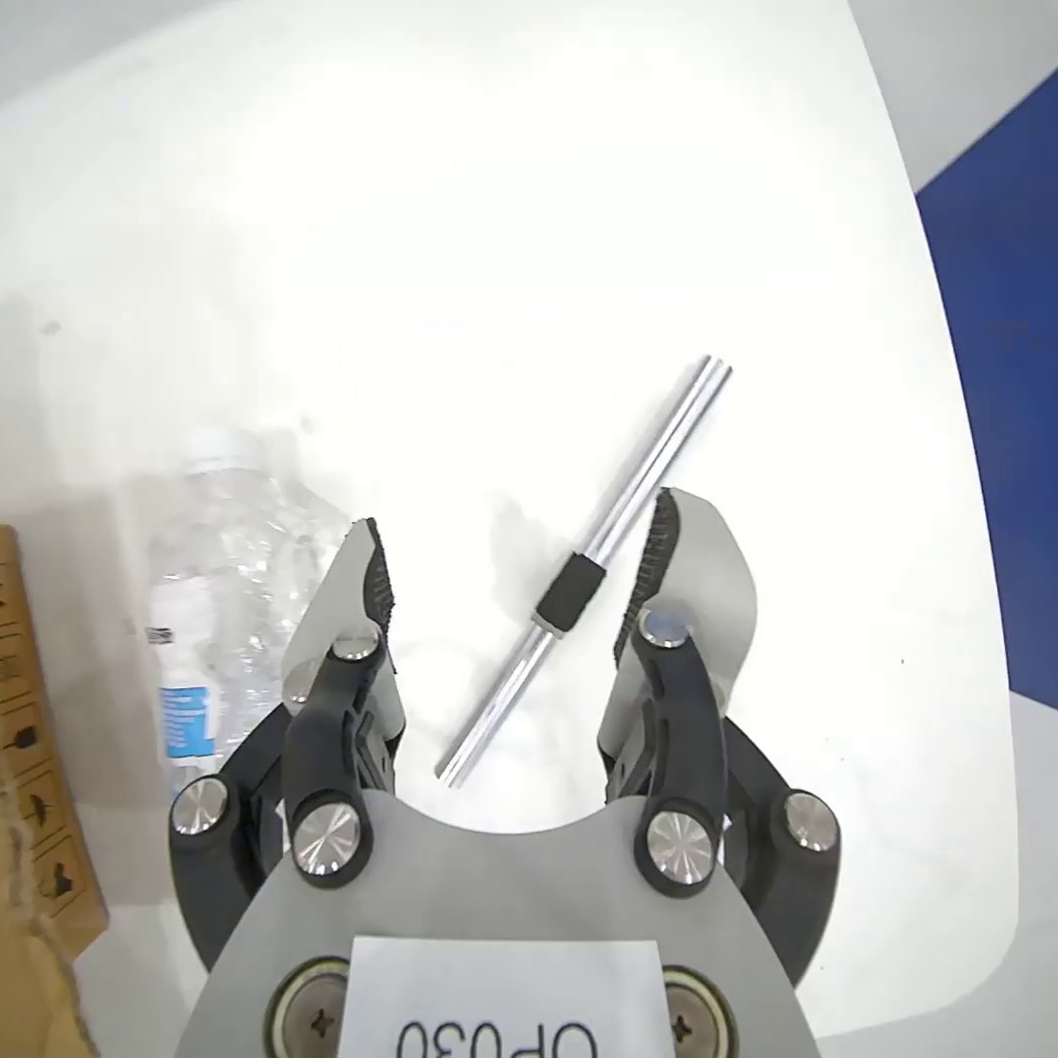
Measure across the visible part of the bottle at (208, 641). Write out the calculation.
Physical size ~ 12.4 cm
Edges: (166, 764), (266, 474)
Size in the image = sqrt((266 - 166)**2 + (764 - 474)**2) = 307 px
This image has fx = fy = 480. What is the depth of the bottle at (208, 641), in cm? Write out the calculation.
Depth = focal length * physical size / size in the image = 480 * 12.4 / 307 = 19.4 cm
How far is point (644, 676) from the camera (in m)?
0.072
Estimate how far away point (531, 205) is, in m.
0.222
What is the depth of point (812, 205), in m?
0.210
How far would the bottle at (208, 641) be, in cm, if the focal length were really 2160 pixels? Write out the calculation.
Depth = focal length * physical size / size in the image = 2160 * 12.4 / 307 = 87.2 cm
